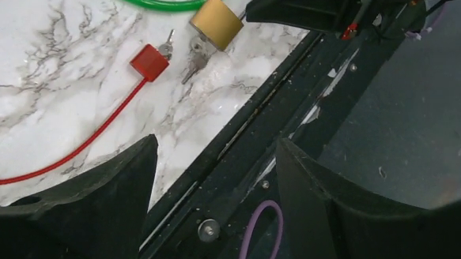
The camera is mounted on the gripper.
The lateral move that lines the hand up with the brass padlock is 10 millimetres to the left.
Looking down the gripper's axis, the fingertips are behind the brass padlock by 237 millimetres.
